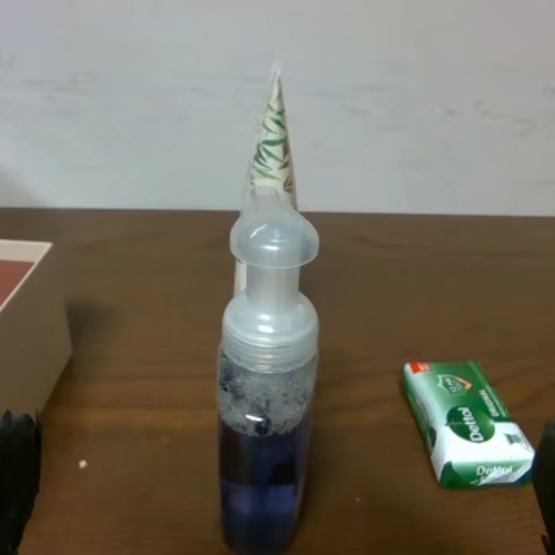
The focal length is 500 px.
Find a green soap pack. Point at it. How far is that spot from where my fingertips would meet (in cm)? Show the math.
Where the fingertips would meet: pixel (284, 459), depth ≈ 9.5 cm
Green soap pack: pixel (480, 449), depth ≈ 28.1 cm
Forward = object depth - fingertip depth = 28.1 - 9.5 = 18.6 cm
Right of the fingertips ≈ 11.0 cm
Down from the fingertips ≈ 6.4 cm
Straight-line distance = sqrt(forward^2 + right^2 + down^2) = sqrt(18.6^2 + 11.0^2 + 6.4^2) = 22.5 cm
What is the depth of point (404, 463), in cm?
30.3
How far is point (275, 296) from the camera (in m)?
0.18
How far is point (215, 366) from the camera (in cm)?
37.0
